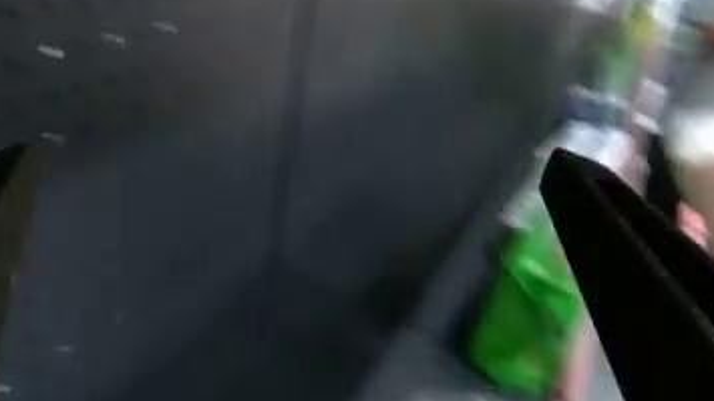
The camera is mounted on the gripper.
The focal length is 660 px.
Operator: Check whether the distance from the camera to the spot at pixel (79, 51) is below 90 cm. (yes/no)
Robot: Yes.
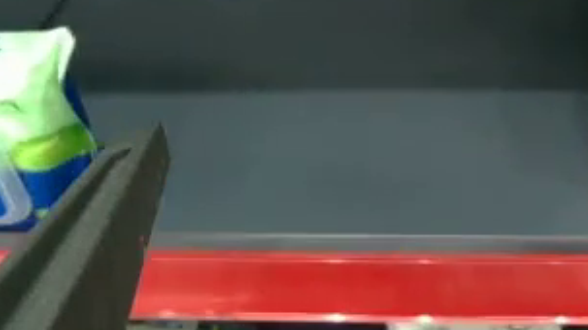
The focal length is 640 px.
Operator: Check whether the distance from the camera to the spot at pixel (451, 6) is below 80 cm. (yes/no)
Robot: Yes.
